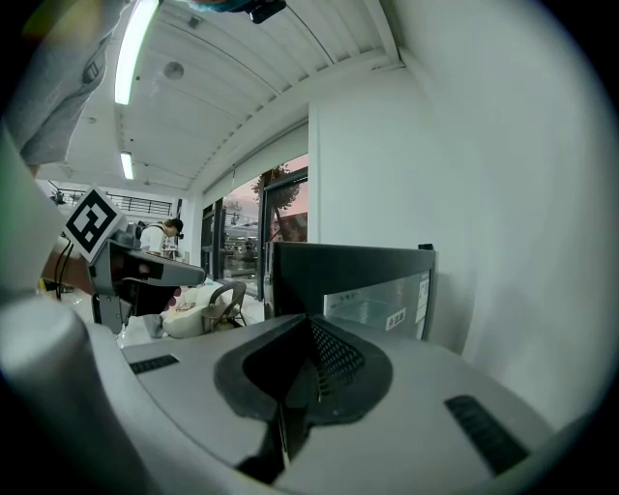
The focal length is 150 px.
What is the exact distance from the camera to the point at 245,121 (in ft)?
5.344

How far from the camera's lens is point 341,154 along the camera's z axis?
0.938 metres

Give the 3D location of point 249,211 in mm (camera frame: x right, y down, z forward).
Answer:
(-909, -492, 2034)

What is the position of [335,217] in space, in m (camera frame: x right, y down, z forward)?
(0.164, -0.184, 0.961)

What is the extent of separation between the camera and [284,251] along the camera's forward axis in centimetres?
10.9

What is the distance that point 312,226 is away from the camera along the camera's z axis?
1.054m

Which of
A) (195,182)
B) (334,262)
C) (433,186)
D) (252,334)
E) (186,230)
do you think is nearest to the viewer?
(252,334)

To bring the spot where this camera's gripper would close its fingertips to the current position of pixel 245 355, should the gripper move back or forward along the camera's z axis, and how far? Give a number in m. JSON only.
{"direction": "back", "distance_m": 0.049}

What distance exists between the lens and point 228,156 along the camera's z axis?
6.584 feet

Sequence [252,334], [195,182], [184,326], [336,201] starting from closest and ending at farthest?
[252,334], [336,201], [184,326], [195,182]

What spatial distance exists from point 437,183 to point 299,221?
1209 millimetres

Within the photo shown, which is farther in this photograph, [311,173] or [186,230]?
[186,230]

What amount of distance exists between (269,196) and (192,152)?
210.9 cm

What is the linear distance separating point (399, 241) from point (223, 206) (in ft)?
9.800

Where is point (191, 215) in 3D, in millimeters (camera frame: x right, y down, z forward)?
(-3099, -763, 3127)

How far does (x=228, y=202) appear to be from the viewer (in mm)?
2461

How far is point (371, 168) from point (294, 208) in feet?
3.034

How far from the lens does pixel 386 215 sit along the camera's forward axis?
2.508ft

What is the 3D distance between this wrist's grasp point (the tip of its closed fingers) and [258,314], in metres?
1.528

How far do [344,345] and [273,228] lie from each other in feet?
5.682

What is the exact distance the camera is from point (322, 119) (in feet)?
3.393

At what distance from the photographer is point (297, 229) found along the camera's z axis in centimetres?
151.7

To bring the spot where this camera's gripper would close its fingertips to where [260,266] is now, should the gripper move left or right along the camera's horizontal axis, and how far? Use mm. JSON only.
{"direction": "left", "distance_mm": 606}

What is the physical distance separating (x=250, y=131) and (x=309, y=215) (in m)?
1.665

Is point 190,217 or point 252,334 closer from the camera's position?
point 252,334

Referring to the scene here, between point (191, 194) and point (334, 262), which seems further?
point (191, 194)

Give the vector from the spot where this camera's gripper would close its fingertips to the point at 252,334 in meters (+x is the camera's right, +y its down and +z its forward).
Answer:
(-0.029, 0.002, -0.028)
